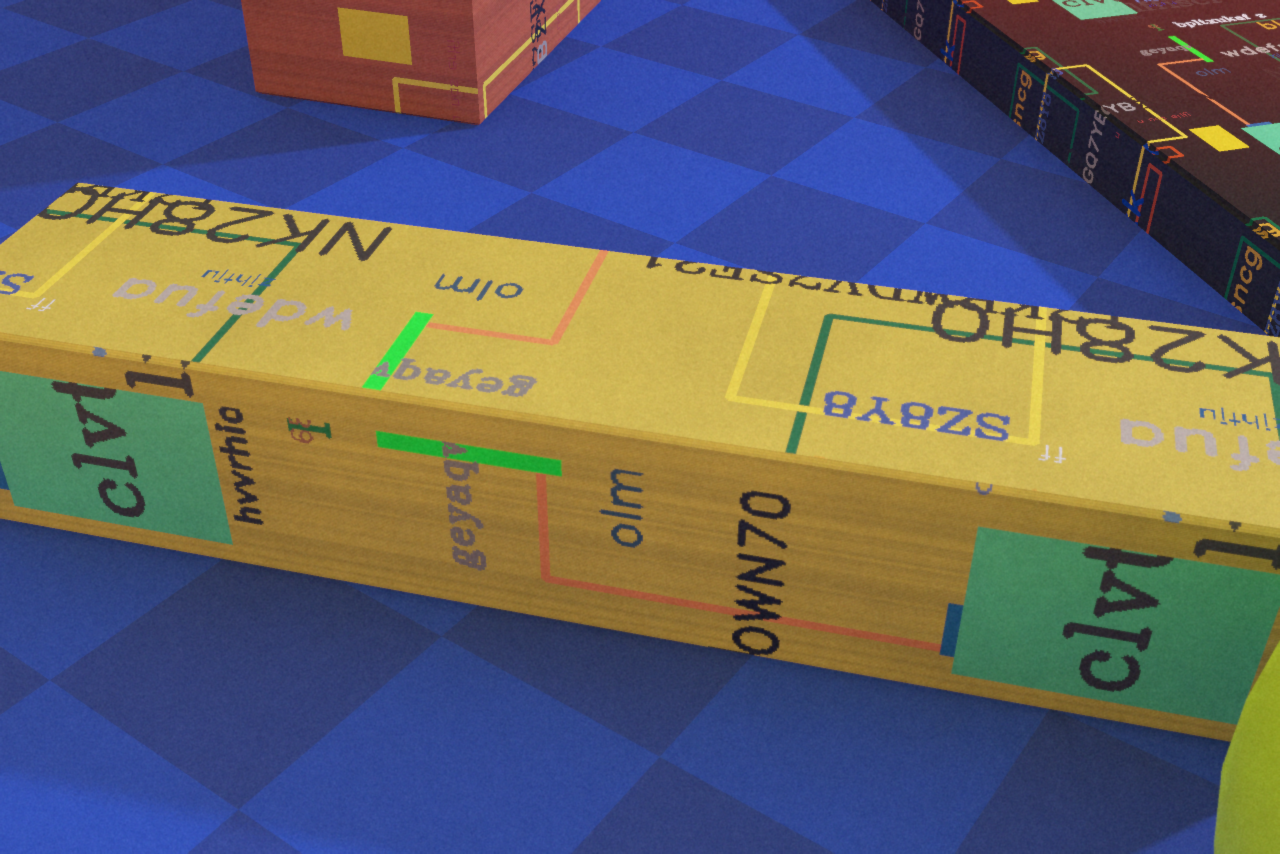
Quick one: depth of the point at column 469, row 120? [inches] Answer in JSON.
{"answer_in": 13.4}

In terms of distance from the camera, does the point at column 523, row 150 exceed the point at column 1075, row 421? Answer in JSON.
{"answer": true}

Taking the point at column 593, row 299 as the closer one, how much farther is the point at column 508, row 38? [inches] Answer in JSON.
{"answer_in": 5.4}

